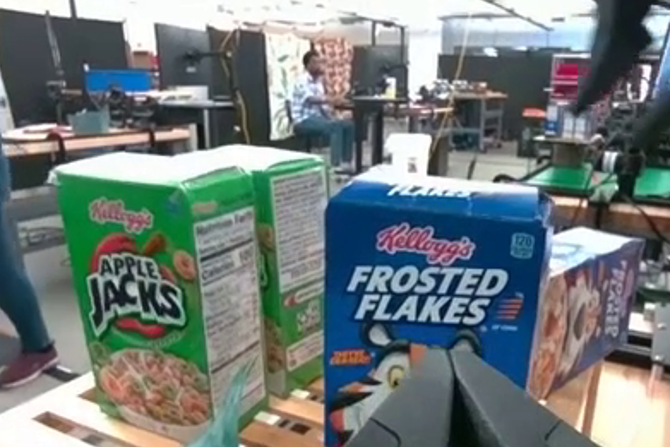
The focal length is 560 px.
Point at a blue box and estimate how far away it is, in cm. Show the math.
Pixel: (439, 240)
Endpoints: (324, 309), (538, 313)
Span in the image = √((538 - 324)² + (313 - 309)²) = 214 px
Real span ≈ 7.4 cm
Distance = focal length × real span / span in the image = 560 × 7.4 / 214 = 19.4 cm
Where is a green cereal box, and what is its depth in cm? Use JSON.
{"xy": [156, 209], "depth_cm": 22.1}
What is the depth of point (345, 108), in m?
5.34
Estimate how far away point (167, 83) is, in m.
4.54
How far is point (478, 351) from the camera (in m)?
0.19
